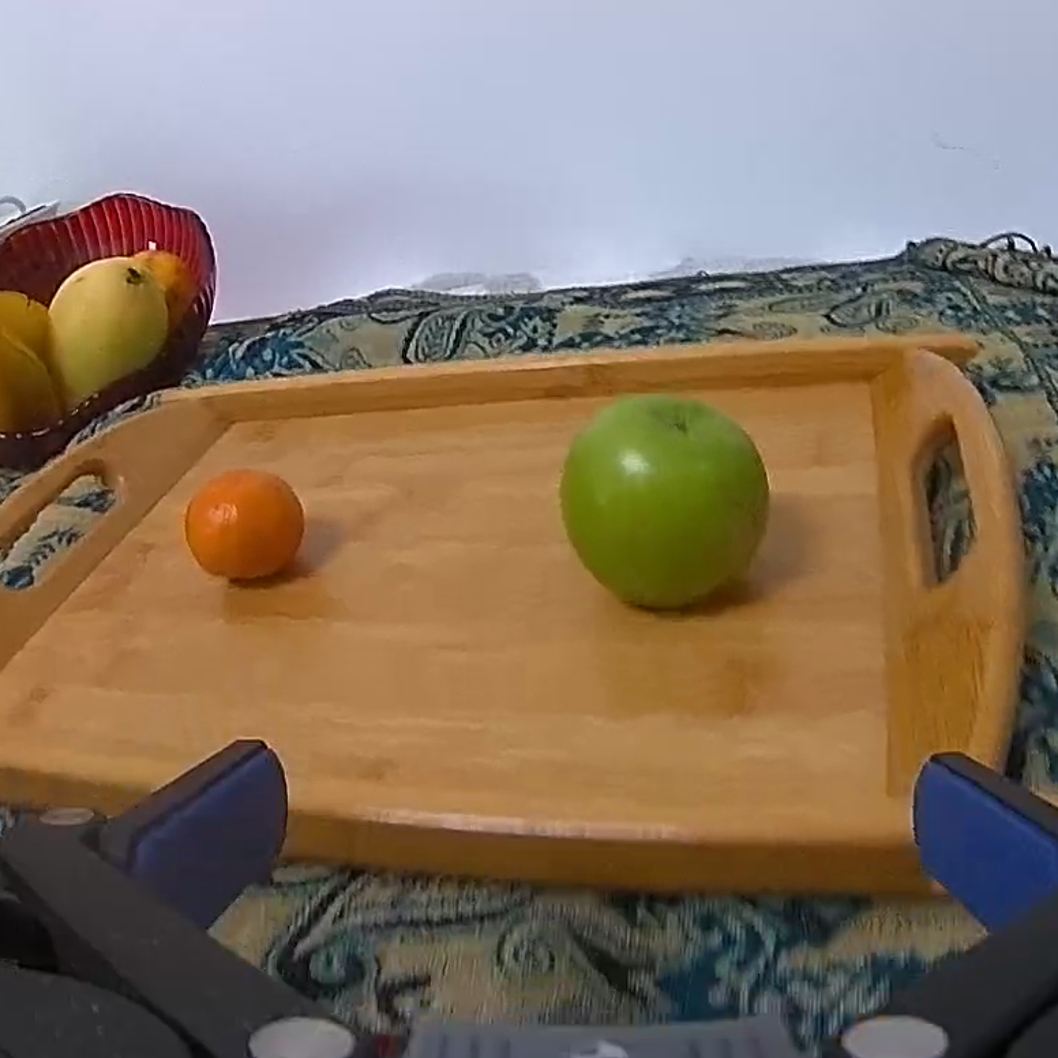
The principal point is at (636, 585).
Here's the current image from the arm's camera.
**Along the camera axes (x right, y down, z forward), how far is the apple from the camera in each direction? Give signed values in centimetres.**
(1.6, -0.1, 27.0)

